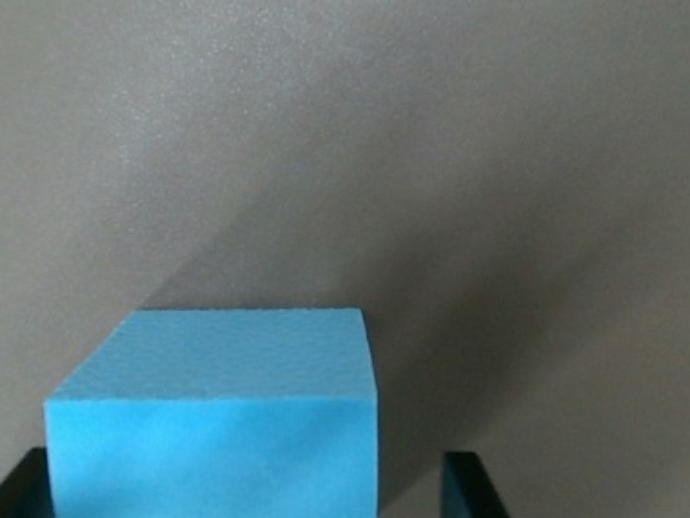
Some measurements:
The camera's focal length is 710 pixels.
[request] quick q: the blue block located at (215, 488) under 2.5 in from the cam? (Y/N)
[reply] N
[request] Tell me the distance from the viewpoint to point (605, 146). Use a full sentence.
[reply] From the viewpoint of this photo, point (605, 146) is 7 in away.
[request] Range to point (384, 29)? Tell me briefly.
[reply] The image puts point (384, 29) at a depth of 7 in.
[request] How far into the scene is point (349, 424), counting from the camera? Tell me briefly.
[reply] Along the camera's viewing axis, point (349, 424) is 5 in out.
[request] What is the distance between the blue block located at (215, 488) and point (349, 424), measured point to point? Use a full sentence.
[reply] distance from the blue block located at (215, 488) to point (349, 424) is roughly 1 in
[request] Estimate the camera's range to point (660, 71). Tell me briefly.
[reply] The range from the camera to point (660, 71) is 7 in.
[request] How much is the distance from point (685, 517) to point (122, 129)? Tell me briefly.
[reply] The distance from point (685, 517) to point (122, 129) is 7 in.
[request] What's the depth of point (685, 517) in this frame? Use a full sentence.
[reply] From the viewpoint of this photo, point (685, 517) is 8 in away.
